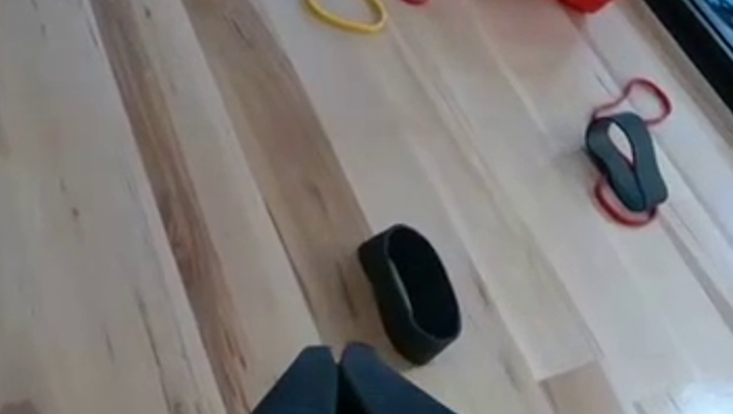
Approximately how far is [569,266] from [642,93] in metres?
0.18

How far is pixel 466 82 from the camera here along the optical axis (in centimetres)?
38.1

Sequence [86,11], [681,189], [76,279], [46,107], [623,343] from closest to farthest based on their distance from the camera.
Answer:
1. [76,279]
2. [46,107]
3. [86,11]
4. [623,343]
5. [681,189]

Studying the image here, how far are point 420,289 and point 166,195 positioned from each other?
10.5 cm

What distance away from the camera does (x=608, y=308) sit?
0.33 meters

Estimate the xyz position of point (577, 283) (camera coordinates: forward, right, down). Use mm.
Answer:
(328, 97, 36)

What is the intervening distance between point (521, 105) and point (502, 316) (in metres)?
0.14

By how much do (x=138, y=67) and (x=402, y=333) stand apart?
0.16 m

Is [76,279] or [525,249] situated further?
[525,249]

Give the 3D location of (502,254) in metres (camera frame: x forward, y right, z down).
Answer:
(0.317, 0.060, 0.022)

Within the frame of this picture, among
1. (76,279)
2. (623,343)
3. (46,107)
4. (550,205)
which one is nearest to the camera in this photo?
(76,279)

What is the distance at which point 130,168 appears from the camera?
0.25 m

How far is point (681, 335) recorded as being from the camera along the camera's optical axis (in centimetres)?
34.0

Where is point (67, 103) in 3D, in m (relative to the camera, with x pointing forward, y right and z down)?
(0.257, -0.118, -0.041)

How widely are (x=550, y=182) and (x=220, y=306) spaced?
7.76 inches

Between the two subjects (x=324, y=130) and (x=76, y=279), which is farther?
(x=324, y=130)

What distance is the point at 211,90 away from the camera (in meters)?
0.29

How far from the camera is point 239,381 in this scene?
224mm

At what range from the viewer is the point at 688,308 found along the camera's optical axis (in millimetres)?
353

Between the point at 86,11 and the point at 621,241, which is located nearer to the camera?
the point at 86,11

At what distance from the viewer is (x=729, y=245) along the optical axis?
401 millimetres

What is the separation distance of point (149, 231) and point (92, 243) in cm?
2.1

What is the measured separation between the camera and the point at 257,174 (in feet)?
0.92
